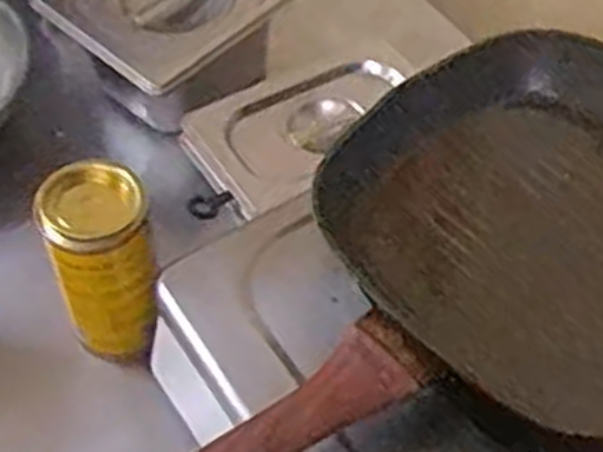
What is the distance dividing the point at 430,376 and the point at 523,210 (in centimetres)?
13.9

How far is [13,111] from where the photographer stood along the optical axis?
0.82 metres

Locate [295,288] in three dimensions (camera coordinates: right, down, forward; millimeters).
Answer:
(-4, 39, 641)

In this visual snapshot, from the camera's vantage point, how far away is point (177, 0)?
2.800 feet

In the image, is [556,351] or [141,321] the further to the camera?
[141,321]

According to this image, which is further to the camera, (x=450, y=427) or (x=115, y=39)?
(x=115, y=39)

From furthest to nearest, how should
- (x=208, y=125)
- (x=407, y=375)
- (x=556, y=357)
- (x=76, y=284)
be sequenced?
(x=208, y=125) → (x=76, y=284) → (x=556, y=357) → (x=407, y=375)

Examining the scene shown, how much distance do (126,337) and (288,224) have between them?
6.07 inches

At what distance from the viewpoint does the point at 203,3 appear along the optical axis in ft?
2.81

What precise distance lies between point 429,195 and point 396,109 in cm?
6.2

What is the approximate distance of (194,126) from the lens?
74.4 centimetres

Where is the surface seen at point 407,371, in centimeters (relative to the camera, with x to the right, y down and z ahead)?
(5.3, 7.4, 52.0)

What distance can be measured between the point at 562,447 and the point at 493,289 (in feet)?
0.30

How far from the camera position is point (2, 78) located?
0.82 meters

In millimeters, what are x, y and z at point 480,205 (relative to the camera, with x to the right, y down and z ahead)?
(105, -12, 603)

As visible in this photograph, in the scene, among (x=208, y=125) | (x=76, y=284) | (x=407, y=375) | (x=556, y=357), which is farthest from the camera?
(x=208, y=125)

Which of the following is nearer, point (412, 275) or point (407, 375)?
point (407, 375)

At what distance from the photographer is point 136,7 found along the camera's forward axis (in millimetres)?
848

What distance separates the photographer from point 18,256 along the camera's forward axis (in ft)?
2.75

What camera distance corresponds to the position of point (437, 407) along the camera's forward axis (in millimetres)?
552

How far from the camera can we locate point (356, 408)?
0.52 meters

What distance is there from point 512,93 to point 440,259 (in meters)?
0.13

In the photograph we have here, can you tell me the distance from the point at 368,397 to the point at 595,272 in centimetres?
16.7
